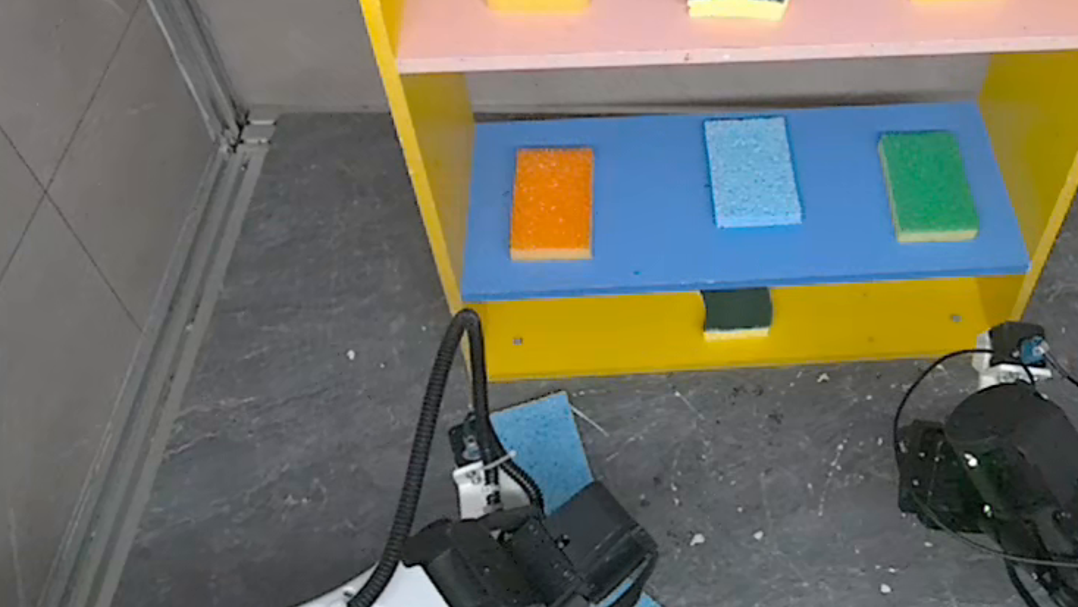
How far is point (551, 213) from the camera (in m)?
0.932
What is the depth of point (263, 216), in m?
1.142
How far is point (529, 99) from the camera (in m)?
1.245
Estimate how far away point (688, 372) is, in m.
1.021
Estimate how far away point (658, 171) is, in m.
0.976
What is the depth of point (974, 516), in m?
0.710
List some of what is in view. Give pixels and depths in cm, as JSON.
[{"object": "orange sponge", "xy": [552, 190], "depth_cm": 94.7}, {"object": "bright green sponge", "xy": [930, 194], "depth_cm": 94.4}, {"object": "yellow shelf with coloured boards", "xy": [743, 118], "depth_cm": 100.7}]
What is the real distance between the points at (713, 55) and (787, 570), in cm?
45.0
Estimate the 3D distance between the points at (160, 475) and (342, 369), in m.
0.177
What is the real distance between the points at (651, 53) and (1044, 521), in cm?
37.1
